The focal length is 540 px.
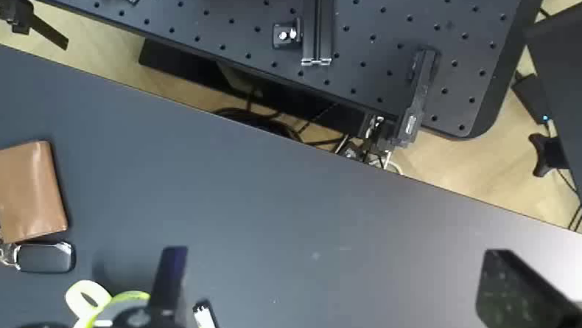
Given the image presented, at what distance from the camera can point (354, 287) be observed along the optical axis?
0.633m

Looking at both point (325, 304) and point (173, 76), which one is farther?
point (173, 76)

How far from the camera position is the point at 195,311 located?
630 mm

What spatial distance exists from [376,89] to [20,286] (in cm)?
48.4

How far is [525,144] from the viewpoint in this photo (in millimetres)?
1440

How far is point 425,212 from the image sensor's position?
0.635 m

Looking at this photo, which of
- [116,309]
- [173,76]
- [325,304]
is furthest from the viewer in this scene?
[173,76]

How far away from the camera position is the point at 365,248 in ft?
2.079

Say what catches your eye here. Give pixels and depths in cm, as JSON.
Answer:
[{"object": "cup", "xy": [89, 304], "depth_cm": 59.5}, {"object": "marker", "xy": [206, 324], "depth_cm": 61.5}, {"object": "key fob", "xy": [46, 257], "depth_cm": 61.9}]

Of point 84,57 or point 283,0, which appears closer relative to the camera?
point 283,0

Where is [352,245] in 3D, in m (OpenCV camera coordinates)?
(0.071, 0.095, 0.634)

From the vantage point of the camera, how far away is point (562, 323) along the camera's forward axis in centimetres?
12.8

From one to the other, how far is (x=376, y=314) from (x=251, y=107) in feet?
2.808

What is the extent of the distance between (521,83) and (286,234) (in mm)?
1000

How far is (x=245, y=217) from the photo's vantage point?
633mm

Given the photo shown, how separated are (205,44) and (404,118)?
229 mm

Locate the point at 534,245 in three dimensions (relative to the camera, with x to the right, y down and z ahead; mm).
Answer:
(272, 93, 635)

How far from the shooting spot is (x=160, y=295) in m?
0.123
